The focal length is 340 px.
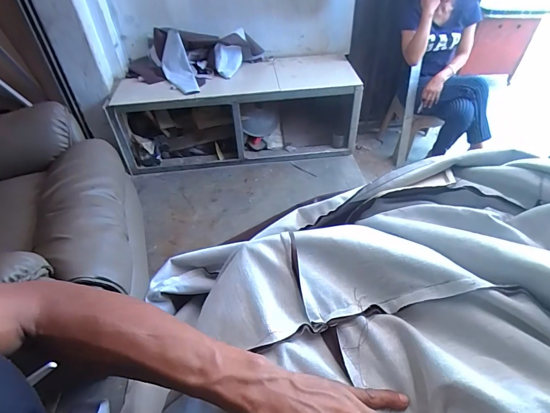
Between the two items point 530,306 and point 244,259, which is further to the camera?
point 244,259

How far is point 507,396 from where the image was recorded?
0.972 feet

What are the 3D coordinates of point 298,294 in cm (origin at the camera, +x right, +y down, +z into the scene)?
(2.9, 10.7, 41.8)

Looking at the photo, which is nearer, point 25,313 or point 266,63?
point 25,313

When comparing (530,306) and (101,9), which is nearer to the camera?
(530,306)

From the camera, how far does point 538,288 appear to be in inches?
14.33

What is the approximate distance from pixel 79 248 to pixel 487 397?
0.898 m

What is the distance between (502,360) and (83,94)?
1.788 metres

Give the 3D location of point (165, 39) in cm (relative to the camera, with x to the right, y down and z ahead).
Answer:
(-51.6, -78.8, 162.4)

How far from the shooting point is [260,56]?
174.3 centimetres

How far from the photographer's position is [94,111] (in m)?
1.574

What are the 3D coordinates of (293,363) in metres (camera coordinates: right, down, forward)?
(0.020, 0.168, 0.368)

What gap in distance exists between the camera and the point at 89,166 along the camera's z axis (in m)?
1.106

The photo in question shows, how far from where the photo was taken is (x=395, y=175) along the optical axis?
0.580 metres

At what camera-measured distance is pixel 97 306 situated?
336mm

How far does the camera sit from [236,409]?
305mm

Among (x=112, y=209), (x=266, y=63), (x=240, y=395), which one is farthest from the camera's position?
(x=266, y=63)

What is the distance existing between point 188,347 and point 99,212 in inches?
30.61

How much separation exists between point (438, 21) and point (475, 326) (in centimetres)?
175.1

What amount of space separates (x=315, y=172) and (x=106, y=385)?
125.3cm

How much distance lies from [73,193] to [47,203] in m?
0.101

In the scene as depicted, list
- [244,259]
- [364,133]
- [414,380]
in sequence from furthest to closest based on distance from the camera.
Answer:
1. [364,133]
2. [244,259]
3. [414,380]

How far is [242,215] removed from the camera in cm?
155.3
